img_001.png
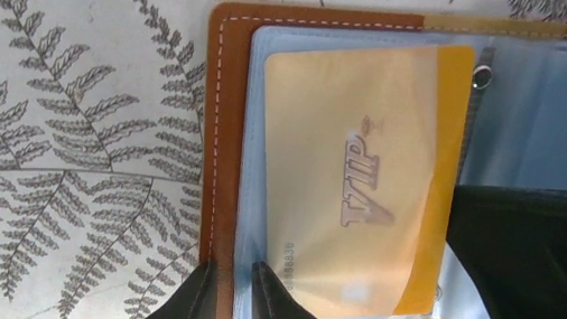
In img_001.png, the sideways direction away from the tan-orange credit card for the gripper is left.
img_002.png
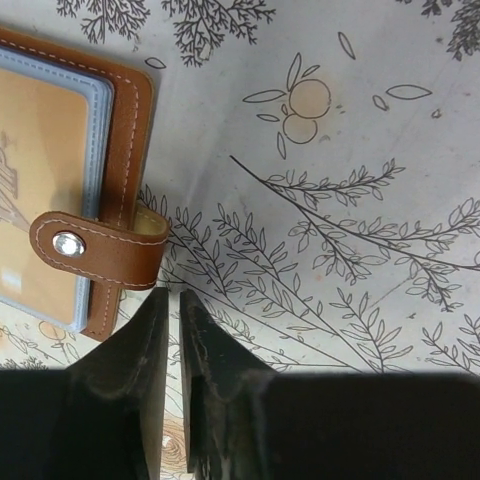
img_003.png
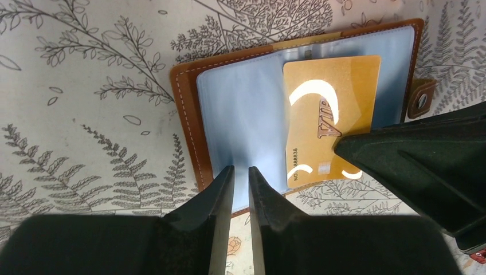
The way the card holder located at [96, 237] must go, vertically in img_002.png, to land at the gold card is up.
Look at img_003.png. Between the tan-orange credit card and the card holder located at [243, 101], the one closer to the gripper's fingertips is the card holder.
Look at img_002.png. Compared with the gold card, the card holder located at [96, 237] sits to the right in the photo.
